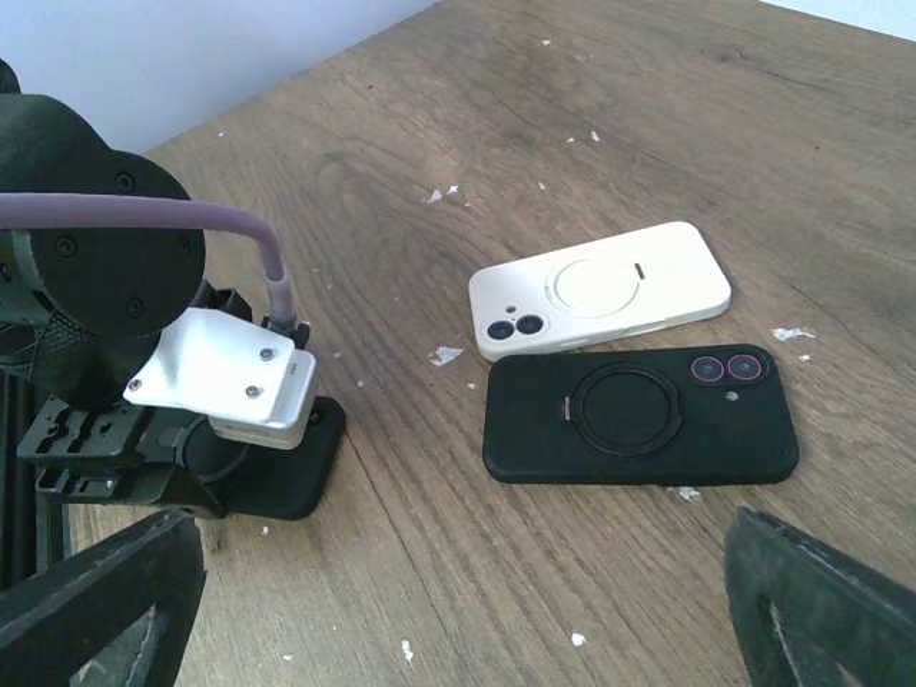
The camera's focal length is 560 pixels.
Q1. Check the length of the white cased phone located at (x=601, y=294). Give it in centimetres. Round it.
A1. 15cm

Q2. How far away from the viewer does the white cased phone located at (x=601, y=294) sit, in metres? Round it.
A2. 0.34m

